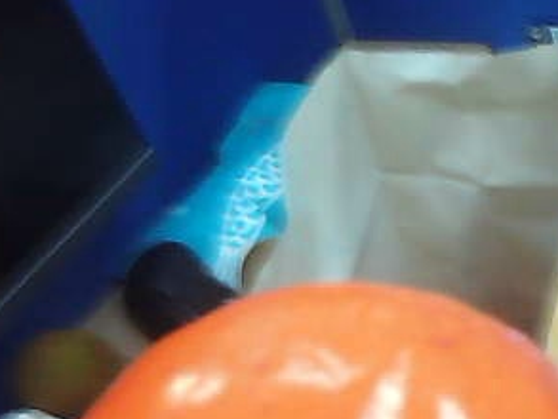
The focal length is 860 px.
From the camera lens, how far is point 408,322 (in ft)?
0.31

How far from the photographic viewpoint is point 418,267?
38.6 centimetres

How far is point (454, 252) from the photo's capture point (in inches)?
14.72

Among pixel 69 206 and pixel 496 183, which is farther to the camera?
pixel 69 206

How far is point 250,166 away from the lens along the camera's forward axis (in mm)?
685

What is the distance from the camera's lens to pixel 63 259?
1.704 feet

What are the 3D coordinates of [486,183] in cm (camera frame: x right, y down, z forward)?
(8.5, -1.0, 34.9)

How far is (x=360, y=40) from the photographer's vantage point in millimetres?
890

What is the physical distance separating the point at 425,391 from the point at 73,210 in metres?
0.46

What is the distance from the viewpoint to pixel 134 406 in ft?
0.30

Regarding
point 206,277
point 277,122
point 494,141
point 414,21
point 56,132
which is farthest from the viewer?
point 414,21

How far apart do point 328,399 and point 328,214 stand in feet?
0.84

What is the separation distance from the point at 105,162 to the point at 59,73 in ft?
0.20

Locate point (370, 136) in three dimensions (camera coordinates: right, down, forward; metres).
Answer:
(0.038, -0.031, 0.362)

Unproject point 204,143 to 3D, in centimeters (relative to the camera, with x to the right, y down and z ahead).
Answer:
(-6.3, -5.7, 75.9)

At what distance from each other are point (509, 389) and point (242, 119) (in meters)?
0.69

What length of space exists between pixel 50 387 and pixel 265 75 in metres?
0.35

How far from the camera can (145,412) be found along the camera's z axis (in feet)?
0.29

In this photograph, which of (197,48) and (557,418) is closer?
(557,418)

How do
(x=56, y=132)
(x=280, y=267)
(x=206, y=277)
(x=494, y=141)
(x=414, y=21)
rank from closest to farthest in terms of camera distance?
1. (x=280, y=267)
2. (x=494, y=141)
3. (x=56, y=132)
4. (x=206, y=277)
5. (x=414, y=21)

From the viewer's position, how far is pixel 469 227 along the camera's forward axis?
363 millimetres

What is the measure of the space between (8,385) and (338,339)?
1.957ft

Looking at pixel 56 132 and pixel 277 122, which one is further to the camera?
pixel 277 122
